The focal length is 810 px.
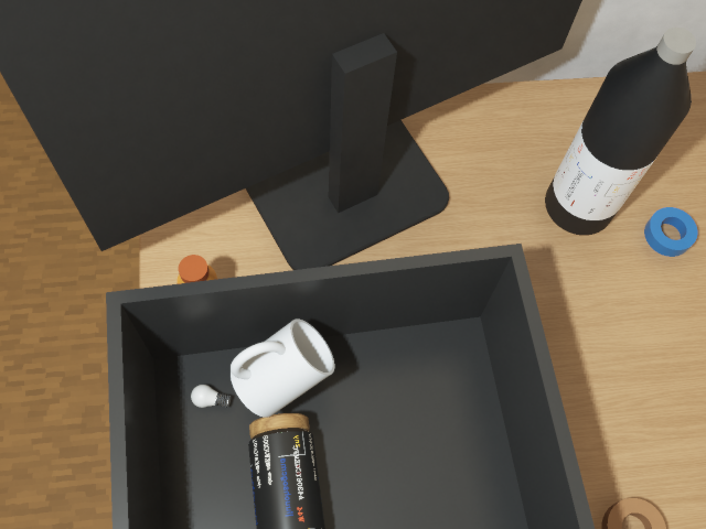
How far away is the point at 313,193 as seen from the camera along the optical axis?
3.262ft

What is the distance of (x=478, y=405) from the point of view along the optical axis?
90.0 cm

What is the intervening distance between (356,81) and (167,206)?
234 mm

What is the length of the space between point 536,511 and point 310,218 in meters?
0.420

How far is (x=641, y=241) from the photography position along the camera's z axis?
997 mm

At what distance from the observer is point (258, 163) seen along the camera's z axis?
0.848m

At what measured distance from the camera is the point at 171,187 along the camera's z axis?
805mm

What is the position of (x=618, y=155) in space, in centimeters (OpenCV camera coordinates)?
(27.5, -11.3, 83.6)

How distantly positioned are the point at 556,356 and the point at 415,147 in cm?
31.5

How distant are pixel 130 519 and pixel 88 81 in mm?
360

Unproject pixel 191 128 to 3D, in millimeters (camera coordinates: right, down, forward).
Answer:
(-146, -123, 739)

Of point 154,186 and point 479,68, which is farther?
point 479,68

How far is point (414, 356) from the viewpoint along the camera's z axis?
0.920 meters

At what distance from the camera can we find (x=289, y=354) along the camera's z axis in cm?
77.4

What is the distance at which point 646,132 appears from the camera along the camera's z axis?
792mm

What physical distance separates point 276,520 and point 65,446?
3.512ft

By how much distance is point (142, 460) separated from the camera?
2.533 feet

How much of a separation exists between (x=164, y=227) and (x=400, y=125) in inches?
12.72

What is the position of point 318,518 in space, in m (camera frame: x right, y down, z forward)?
(-0.034, 0.248, 0.793)
